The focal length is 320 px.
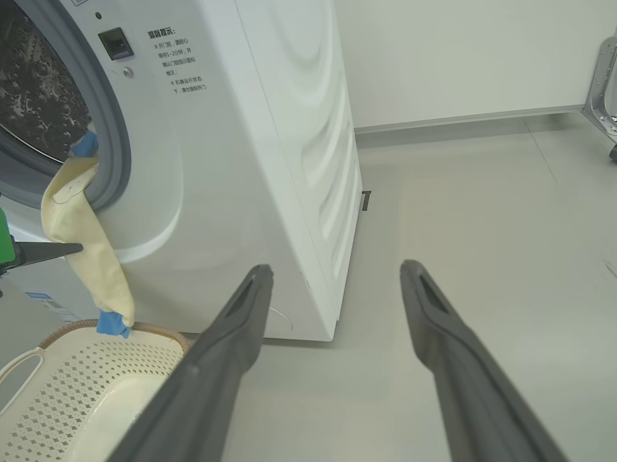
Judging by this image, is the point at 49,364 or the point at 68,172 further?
the point at 49,364

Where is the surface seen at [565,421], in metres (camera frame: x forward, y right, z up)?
(0.369, 0.320, -0.239)

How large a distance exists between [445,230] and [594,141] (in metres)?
0.473

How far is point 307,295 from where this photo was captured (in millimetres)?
426

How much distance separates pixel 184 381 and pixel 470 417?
56 mm

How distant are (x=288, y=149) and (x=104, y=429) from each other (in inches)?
21.18

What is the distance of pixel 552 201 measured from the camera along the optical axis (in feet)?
2.037

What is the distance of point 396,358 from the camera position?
49.0 centimetres

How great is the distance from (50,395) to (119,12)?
552 mm

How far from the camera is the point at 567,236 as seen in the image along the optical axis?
55.4cm

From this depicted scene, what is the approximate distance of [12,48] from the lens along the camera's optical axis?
51.0 cm

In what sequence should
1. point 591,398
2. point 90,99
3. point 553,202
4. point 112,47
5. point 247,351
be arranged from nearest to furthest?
point 247,351, point 112,47, point 90,99, point 591,398, point 553,202

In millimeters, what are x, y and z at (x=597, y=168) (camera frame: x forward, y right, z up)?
(652, 640, 140)

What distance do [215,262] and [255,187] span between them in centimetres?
14.5

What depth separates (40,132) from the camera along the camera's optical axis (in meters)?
0.524

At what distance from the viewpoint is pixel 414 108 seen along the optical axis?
2.622 feet

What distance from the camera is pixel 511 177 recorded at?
69.9cm

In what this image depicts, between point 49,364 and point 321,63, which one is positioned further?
point 49,364

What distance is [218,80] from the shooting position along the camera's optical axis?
0.249 metres

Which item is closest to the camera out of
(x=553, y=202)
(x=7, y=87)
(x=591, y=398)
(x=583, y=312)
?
(x=591, y=398)

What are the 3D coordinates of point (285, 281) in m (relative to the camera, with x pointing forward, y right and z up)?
(0.414, -0.028, -0.063)

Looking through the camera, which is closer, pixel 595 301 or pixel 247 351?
pixel 247 351

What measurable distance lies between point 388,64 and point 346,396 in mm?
702
